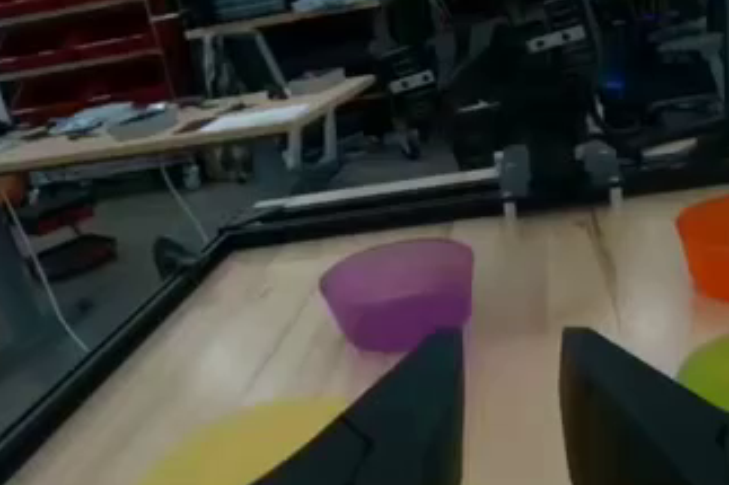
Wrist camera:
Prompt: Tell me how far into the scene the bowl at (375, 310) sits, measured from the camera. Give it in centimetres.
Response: about 52.1cm

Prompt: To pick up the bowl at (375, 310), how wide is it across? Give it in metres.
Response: about 0.114m

